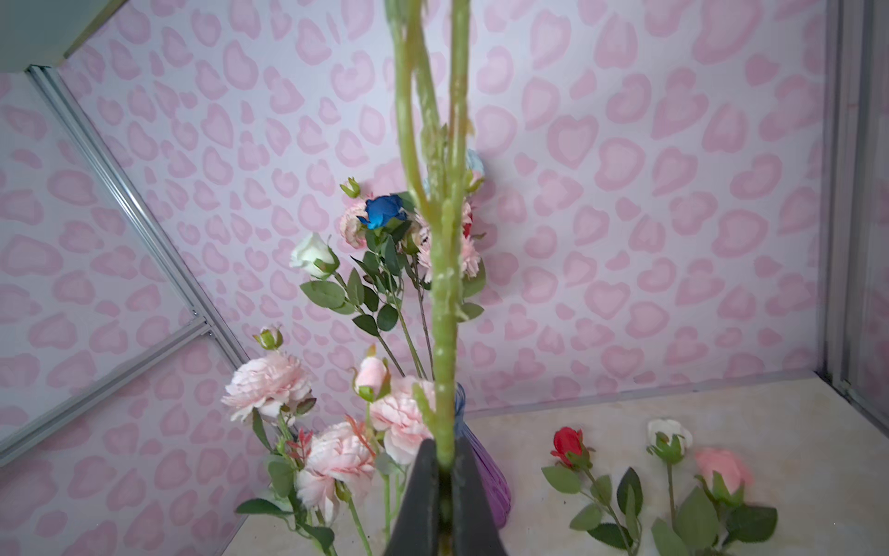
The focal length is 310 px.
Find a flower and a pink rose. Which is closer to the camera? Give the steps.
Flower: at (270, 383), depth ≈ 29.0 cm
Pink rose: at (714, 460), depth ≈ 40.9 cm
Compare the depths: 29.0 < 40.9
Answer: flower
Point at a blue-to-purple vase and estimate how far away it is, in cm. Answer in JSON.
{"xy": [498, 493], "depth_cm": 47.8}
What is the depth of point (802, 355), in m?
0.517
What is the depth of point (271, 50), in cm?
53.7
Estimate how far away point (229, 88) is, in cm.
57.8
